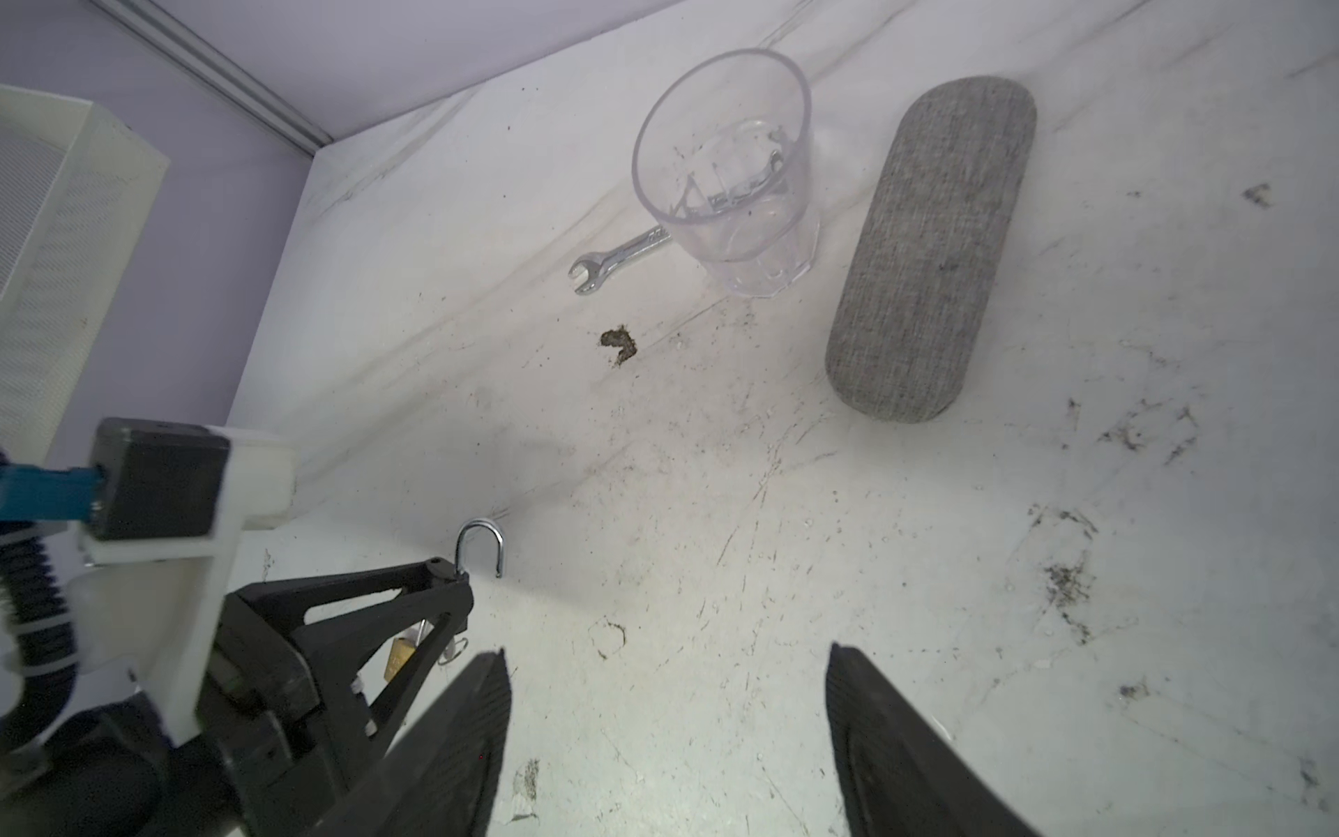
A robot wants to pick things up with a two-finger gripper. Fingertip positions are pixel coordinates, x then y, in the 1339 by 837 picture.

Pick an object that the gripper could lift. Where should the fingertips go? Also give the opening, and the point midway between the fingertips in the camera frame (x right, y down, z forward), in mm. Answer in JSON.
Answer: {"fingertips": [[651, 245], [831, 202]], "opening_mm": 90, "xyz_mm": [35, -81, 227]}

